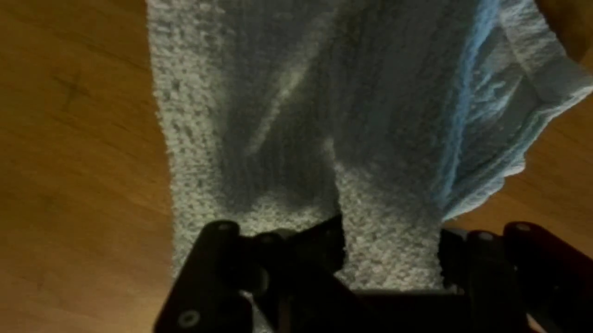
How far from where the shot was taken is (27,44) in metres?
0.125

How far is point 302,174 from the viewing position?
14.6 centimetres

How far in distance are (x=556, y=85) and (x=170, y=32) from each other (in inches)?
5.96

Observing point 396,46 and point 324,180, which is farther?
point 324,180

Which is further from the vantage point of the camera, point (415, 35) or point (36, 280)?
point (36, 280)

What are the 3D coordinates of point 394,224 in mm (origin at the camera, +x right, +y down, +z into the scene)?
(36, 20, 125)

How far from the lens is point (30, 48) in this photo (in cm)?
12.6

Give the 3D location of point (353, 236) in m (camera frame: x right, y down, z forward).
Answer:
(0.021, 0.025, 0.126)

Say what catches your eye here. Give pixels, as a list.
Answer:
- cloth [388, 194]

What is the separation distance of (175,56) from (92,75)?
36 mm

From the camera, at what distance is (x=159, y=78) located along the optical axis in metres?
0.127

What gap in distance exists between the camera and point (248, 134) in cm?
14.0

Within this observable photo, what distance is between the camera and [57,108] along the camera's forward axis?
13.6 cm

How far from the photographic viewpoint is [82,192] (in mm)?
153

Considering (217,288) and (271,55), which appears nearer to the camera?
(217,288)

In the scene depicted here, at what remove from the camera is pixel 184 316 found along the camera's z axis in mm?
82

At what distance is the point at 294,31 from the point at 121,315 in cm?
17.3

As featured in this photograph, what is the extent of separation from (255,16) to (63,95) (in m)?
0.082
